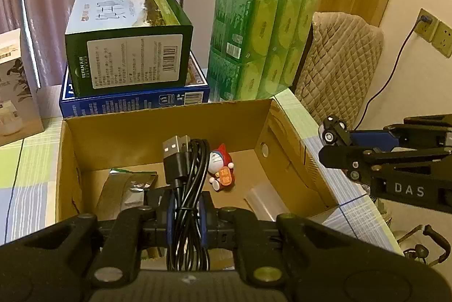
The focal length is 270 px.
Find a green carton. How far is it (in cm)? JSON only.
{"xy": [245, 14], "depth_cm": 42.6}
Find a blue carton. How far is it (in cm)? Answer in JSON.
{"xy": [196, 89], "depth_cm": 49.3}
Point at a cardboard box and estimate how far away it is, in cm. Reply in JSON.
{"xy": [127, 36], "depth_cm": 38.1}
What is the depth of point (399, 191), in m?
0.126
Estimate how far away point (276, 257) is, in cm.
6.6
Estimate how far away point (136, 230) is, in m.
0.084
